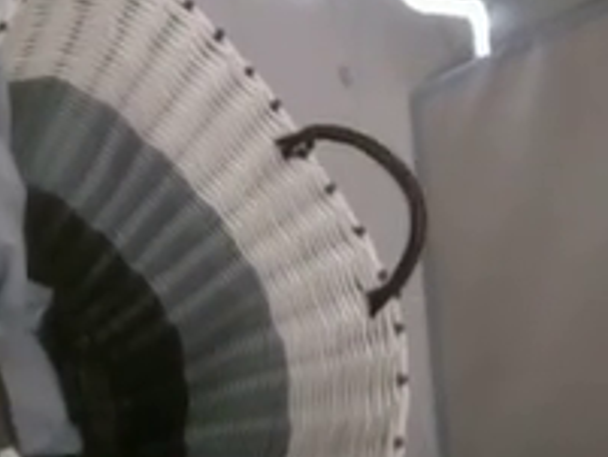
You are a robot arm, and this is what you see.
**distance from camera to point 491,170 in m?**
Point 491,170 sits 1.42 metres from the camera.

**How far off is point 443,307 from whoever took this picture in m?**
Seen from the camera, point 443,307 lies at a depth of 1.42 metres.

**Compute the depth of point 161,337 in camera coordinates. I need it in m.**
Relative to the camera, point 161,337 sits at a depth of 0.97 metres.

